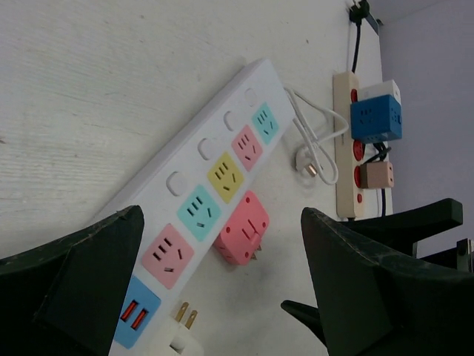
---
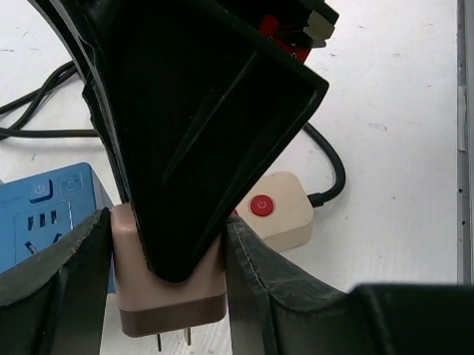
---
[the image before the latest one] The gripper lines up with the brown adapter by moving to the right.
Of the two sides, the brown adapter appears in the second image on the left.
